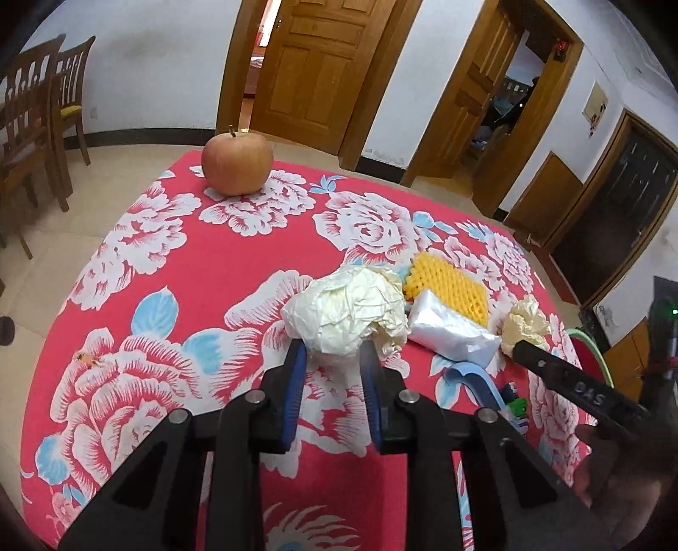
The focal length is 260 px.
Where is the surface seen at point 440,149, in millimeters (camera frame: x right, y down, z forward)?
(899, -1138, 1931)

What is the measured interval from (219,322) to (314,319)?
2.98 inches

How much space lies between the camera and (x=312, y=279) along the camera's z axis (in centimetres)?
19.1

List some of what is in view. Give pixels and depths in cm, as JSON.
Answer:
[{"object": "crumpled cream paper ball", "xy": [348, 313], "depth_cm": 10.3}, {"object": "red flowered tablecloth", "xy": [237, 263], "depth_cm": 18.0}, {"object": "apple", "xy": [237, 163], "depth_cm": 19.9}]

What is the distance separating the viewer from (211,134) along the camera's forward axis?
4.461ft

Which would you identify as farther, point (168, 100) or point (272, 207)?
point (168, 100)

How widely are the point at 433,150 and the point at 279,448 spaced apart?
230.4cm

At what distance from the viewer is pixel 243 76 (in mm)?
1199

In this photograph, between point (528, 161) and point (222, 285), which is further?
point (528, 161)

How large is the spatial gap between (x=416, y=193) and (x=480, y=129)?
2.735 meters

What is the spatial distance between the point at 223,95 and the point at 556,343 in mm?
1814

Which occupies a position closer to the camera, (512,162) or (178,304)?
(178,304)

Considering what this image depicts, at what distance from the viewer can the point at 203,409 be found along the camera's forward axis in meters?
0.109

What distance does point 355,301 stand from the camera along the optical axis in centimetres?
10.6

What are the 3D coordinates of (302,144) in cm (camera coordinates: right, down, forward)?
(-26.1, -103.3, 177.6)

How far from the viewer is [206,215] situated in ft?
0.668

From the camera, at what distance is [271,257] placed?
0.636 feet

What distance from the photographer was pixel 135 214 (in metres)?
0.179
